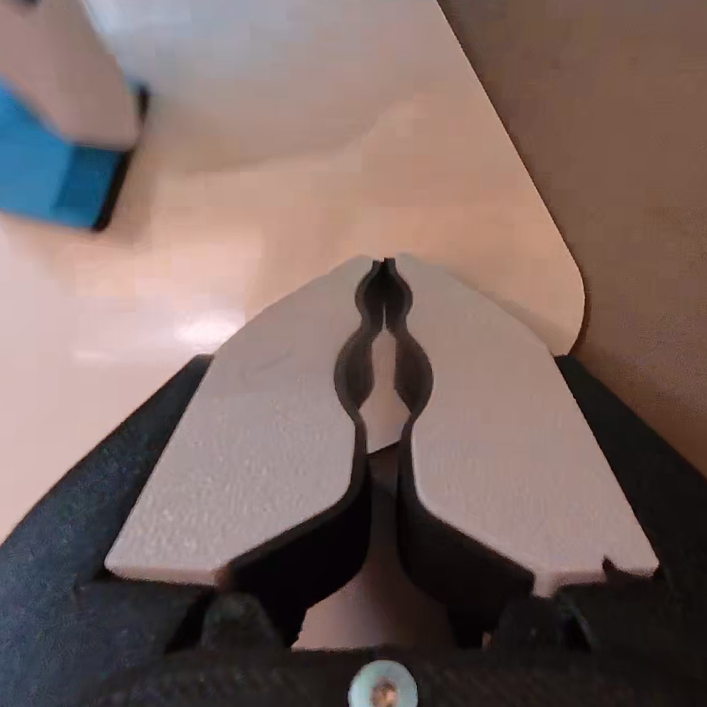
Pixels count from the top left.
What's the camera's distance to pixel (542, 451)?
Roughly 79 millimeters from the viewpoint.
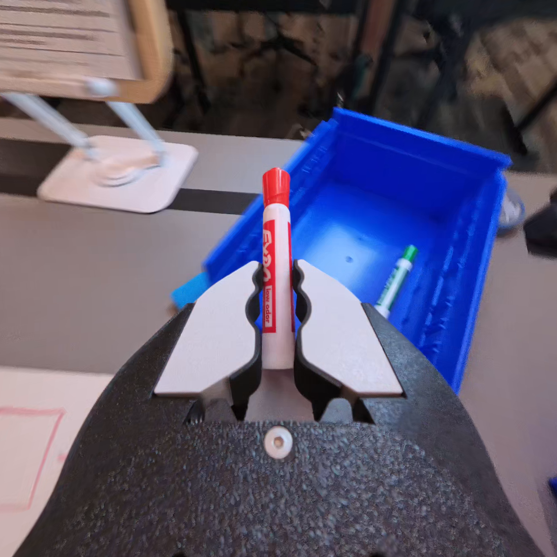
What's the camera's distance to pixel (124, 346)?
Roughly 275 millimeters from the viewpoint.
